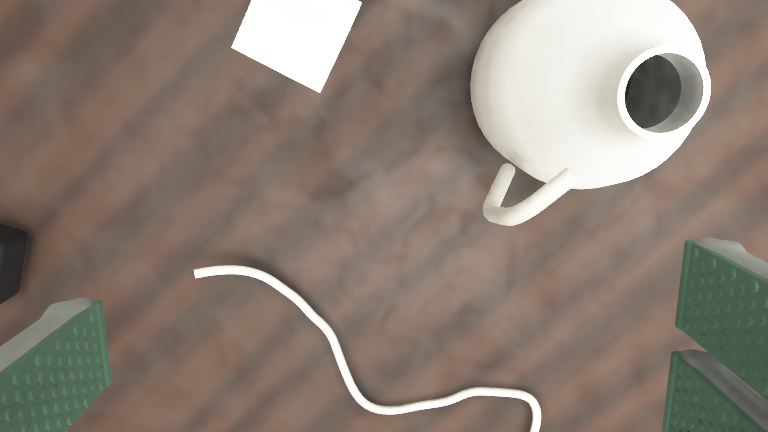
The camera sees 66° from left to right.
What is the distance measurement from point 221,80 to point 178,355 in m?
0.198

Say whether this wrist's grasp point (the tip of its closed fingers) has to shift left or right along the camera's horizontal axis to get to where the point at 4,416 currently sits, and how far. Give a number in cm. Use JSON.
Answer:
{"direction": "left", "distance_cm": 8.4}

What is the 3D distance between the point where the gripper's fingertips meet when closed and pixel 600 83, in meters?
0.146

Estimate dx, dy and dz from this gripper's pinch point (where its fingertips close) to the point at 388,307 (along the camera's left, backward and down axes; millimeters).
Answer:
(-1, -243, 28)

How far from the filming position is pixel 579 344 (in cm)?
42.3

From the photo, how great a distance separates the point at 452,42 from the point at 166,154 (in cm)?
19.9

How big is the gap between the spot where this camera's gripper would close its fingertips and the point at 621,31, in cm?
17.3

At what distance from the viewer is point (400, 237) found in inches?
15.86

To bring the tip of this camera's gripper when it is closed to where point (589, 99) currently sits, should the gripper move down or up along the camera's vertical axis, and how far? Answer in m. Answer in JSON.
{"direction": "up", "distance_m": 0.086}

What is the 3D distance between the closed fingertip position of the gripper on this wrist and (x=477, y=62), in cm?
21.9

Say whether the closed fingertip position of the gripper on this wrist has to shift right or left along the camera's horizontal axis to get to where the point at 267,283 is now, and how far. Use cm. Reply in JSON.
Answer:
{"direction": "left", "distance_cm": 8.0}

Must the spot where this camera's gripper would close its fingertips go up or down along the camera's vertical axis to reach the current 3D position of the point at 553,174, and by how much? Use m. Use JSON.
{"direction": "up", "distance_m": 0.057}

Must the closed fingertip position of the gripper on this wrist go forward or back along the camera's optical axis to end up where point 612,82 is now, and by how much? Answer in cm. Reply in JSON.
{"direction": "forward", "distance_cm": 6.2}

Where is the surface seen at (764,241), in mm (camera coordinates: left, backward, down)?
(-261, -404, 17)

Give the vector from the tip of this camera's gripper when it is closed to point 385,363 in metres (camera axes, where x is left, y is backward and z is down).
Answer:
(0.001, -0.254, 0.070)

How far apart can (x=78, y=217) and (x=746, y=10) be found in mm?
452

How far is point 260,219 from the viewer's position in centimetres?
39.9

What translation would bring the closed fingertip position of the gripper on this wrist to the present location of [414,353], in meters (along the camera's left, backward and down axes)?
(-0.020, -0.252, 0.063)

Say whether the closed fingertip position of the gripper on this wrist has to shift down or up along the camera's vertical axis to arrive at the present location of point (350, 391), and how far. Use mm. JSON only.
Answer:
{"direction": "down", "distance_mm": 90}

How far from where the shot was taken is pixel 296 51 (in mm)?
372
